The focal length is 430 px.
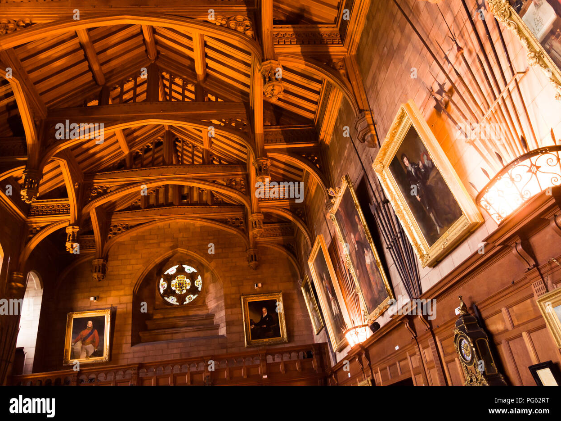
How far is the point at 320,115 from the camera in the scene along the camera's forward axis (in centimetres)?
977

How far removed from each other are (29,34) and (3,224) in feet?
19.5

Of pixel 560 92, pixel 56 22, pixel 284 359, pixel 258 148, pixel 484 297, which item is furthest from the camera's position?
pixel 284 359

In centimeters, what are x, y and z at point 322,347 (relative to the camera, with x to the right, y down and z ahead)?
(122, 396, 1237)

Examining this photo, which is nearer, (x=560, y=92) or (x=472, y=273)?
(x=560, y=92)

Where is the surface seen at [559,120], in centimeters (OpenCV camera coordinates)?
(211, -68, 325)

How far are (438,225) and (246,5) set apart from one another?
16.9 feet

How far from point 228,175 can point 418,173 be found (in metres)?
7.80

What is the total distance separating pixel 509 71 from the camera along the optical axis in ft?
12.0

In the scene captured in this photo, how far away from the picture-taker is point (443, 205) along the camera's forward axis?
484cm

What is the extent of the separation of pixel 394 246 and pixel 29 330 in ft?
36.7

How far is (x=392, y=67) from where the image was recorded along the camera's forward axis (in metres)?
6.09

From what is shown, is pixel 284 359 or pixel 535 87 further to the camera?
pixel 284 359

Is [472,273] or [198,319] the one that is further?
[198,319]

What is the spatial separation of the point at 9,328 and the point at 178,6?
30.0 ft

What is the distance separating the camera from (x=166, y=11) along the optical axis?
7.42m

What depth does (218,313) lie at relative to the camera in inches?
544

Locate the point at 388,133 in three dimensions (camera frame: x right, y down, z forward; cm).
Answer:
(145, -103, 575)

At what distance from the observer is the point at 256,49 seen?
7195 mm

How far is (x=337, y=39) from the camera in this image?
784 centimetres

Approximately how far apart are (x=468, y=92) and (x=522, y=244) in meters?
1.58

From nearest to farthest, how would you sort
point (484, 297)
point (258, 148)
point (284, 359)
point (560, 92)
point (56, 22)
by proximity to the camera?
point (560, 92) < point (484, 297) < point (56, 22) < point (258, 148) < point (284, 359)

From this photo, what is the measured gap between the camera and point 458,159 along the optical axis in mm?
4663
